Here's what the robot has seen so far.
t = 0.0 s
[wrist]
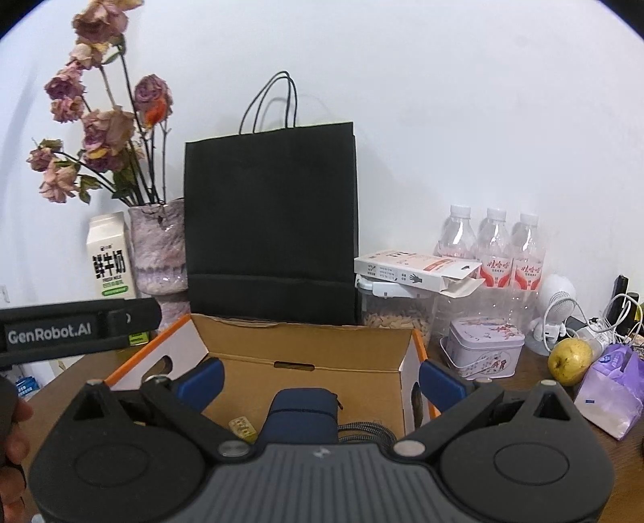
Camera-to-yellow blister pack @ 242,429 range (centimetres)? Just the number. 29.7
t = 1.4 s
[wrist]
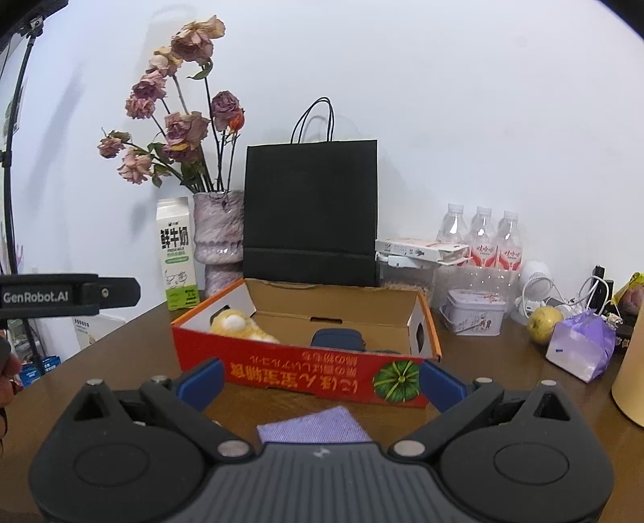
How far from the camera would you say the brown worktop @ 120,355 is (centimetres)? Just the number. 39.8
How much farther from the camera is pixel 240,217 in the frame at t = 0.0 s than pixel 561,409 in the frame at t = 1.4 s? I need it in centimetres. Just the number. 32.4
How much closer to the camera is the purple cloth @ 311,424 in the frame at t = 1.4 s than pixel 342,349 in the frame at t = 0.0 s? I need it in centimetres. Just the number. 11.3
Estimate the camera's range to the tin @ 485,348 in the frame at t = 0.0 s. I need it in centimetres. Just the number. 35.0
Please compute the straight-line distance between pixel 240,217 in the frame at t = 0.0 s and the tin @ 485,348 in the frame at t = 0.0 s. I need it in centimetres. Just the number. 37.3
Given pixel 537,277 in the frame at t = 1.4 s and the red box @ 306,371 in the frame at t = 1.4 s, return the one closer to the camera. red box @ 306,371 in the frame at t = 1.4 s
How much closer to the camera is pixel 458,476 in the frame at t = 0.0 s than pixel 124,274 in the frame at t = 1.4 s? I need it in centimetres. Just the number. 77.2
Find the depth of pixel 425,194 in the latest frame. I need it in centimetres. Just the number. 56.7
